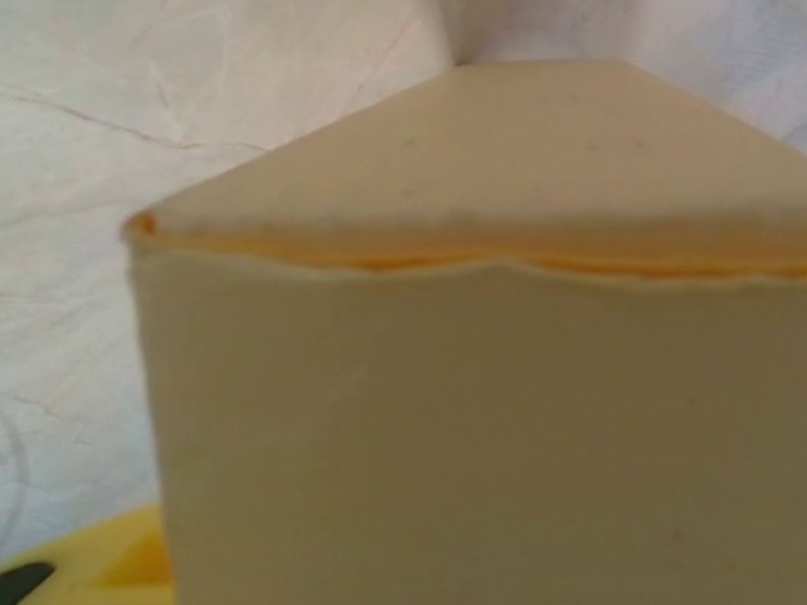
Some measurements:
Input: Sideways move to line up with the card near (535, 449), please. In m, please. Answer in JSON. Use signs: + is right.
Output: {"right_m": 0.001}
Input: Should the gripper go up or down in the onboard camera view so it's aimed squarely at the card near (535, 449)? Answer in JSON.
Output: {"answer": "up"}
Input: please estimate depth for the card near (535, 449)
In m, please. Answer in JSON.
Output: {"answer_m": 0.047}
